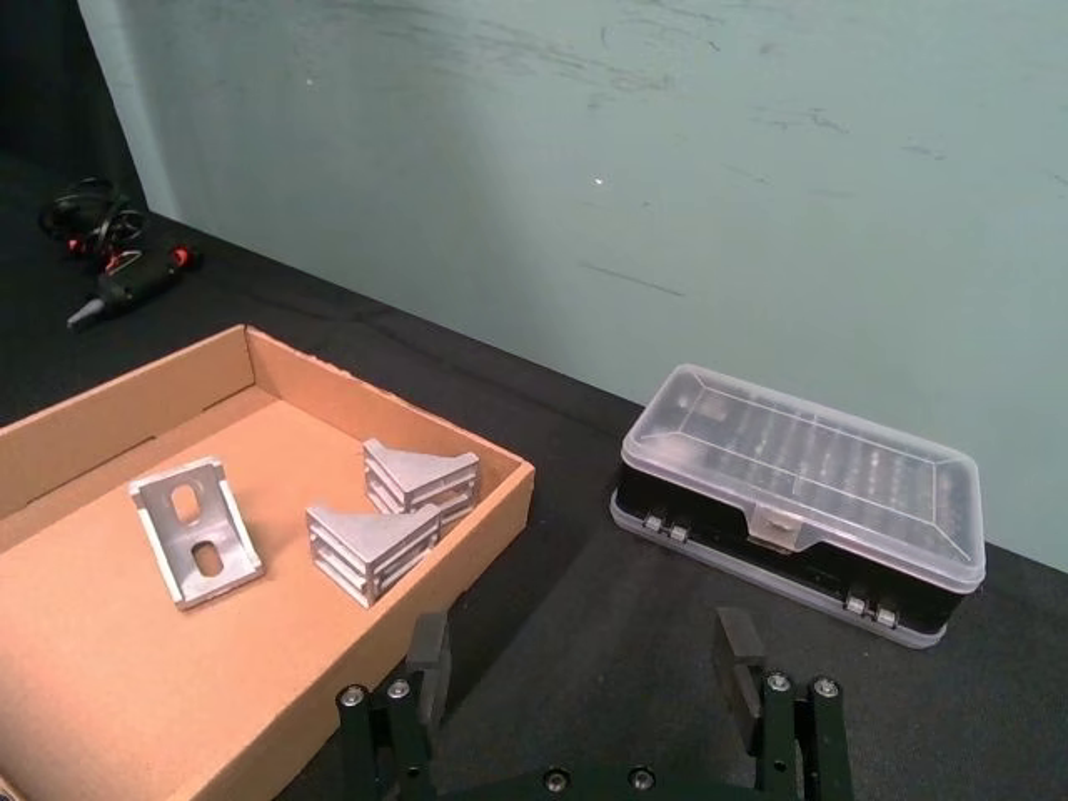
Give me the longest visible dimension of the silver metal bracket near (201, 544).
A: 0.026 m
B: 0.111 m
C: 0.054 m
C
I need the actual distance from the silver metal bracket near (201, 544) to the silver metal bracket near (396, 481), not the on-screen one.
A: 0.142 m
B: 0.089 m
B
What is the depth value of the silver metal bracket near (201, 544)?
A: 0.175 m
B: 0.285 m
B
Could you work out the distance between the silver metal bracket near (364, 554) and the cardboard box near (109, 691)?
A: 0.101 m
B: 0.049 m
A
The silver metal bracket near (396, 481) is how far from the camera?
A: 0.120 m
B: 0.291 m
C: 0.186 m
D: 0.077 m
B
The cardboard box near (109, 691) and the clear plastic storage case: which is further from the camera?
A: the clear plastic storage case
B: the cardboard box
A
